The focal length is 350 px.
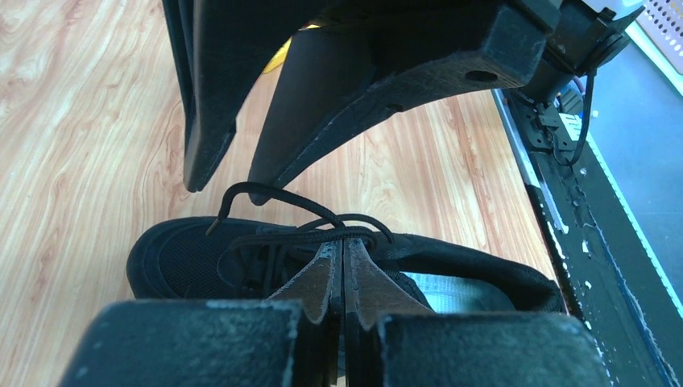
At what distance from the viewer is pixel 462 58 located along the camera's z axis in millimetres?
76

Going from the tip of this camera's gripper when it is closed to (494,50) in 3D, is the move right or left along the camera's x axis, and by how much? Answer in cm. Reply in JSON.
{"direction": "right", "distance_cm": 3.2}

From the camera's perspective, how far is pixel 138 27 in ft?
1.259

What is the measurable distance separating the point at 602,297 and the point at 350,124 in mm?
372

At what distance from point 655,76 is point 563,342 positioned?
0.805 meters

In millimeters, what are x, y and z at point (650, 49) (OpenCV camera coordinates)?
(567, -276, 645)

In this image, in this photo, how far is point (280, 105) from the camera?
0.141 metres

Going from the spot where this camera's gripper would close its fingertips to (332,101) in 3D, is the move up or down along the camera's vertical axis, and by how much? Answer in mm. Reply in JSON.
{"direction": "up", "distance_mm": 47}

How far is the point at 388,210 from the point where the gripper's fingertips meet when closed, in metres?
0.196

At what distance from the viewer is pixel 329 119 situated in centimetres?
11.2

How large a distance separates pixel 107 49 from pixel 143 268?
0.278m

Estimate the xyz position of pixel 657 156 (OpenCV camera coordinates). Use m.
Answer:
(0.439, -0.058, 0.487)

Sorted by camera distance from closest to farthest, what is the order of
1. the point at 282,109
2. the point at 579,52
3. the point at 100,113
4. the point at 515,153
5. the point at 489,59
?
the point at 489,59 → the point at 282,109 → the point at 100,113 → the point at 579,52 → the point at 515,153

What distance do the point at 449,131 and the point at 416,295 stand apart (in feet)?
0.906

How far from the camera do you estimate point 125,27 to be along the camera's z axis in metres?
0.379

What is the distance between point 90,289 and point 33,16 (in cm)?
30.9

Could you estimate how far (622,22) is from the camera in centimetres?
35.1

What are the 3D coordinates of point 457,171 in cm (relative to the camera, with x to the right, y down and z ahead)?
(12.3, -2.8, 38.8)

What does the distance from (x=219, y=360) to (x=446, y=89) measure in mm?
87

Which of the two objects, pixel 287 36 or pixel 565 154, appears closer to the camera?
pixel 287 36

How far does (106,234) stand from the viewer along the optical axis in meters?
0.269

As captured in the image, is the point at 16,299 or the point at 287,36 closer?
the point at 287,36

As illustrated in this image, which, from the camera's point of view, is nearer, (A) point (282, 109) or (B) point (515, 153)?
(A) point (282, 109)

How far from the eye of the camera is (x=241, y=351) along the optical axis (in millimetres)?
32

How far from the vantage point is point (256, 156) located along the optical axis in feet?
0.504

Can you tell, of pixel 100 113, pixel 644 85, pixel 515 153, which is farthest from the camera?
pixel 644 85

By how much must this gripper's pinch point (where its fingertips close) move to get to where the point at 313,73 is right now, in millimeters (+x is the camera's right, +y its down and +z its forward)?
(-11, -61, -26)
